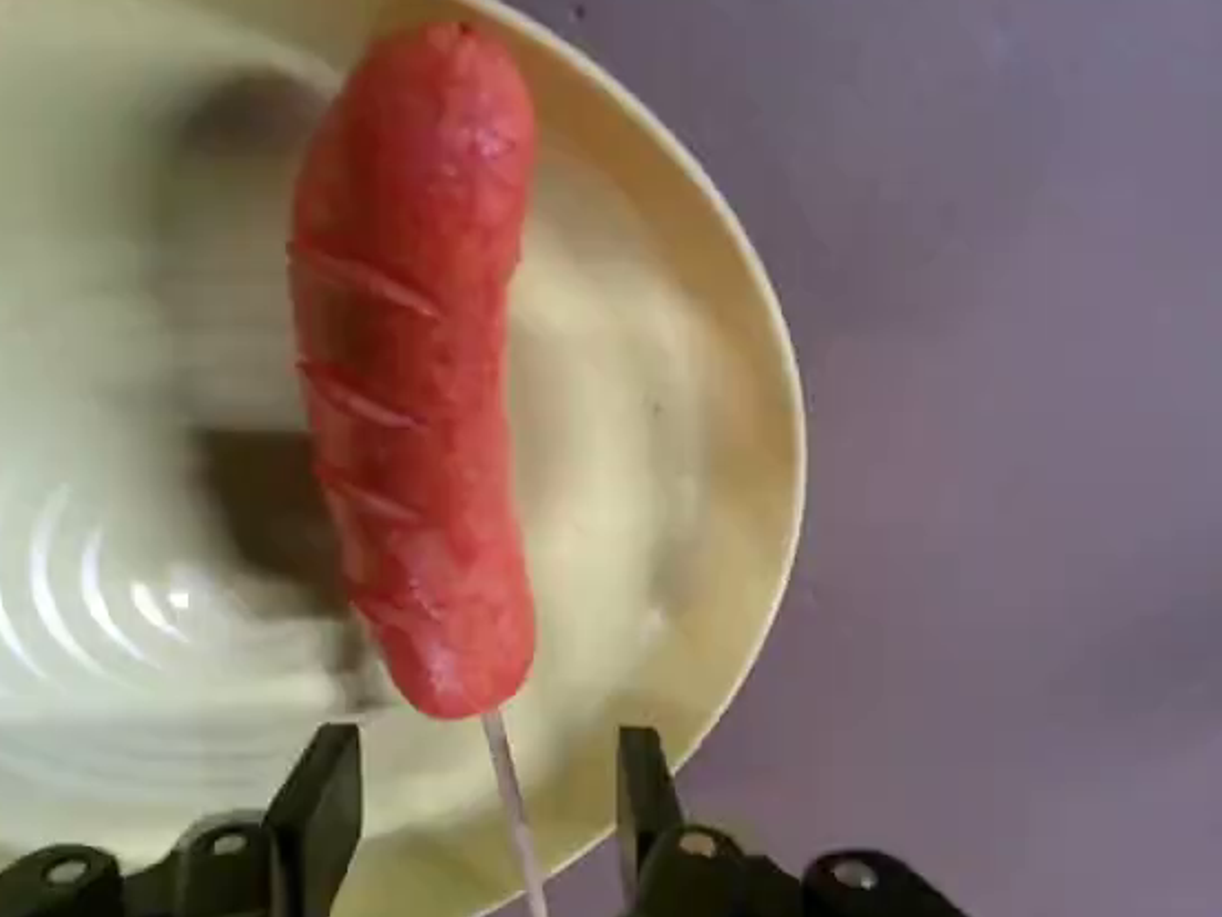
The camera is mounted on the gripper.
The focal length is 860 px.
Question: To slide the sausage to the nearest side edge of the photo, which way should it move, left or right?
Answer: Left.

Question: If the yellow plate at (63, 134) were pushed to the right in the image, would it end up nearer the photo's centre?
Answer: Yes.

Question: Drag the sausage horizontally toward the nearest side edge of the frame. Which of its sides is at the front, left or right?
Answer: Left.

